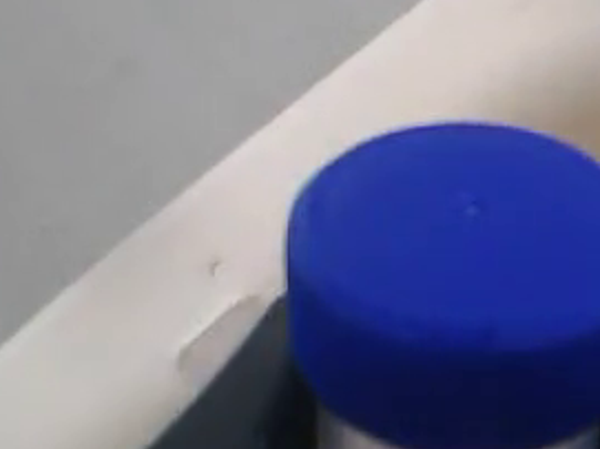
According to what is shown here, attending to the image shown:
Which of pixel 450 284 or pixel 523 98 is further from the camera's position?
pixel 523 98

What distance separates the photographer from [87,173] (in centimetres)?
51.4

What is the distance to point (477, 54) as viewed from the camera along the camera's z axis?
32.2 centimetres

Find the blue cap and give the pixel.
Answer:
(470, 282)

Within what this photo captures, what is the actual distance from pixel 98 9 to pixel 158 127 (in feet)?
0.33

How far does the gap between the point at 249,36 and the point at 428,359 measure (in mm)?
457

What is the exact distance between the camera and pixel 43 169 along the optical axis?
1.720 ft

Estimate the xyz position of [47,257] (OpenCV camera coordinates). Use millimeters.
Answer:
(-106, 13, 493)

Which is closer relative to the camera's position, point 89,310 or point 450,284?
point 450,284

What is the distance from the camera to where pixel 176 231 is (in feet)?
0.97

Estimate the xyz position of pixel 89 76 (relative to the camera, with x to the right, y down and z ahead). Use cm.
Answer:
(-10.2, -7.3, 55.0)

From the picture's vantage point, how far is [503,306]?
0.279 feet

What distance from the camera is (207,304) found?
313mm

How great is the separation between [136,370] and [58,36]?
0.31 m

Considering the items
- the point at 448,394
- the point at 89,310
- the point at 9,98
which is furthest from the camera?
the point at 9,98

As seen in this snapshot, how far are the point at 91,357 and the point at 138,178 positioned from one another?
0.21m

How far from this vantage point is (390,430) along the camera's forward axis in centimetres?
8.9

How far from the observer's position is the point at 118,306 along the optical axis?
11.68 inches
